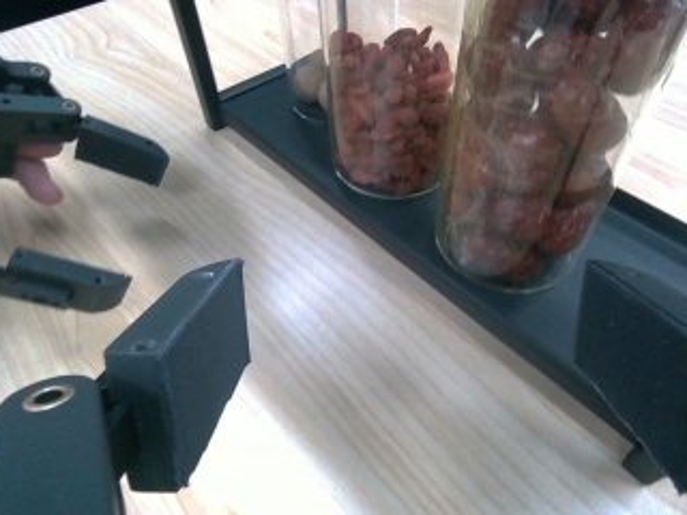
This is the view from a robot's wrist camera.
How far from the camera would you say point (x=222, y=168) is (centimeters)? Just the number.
28.2
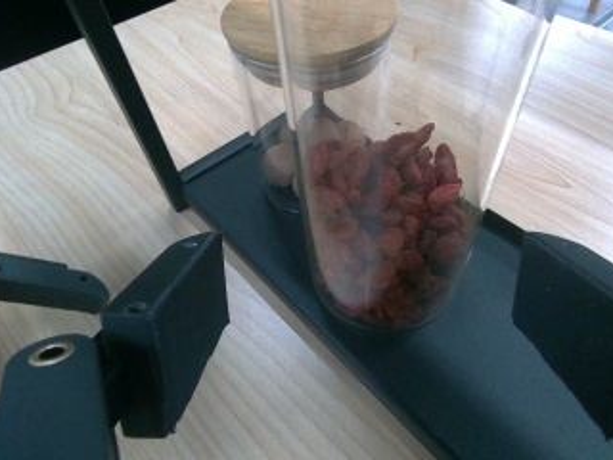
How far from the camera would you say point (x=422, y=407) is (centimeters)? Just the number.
14.9
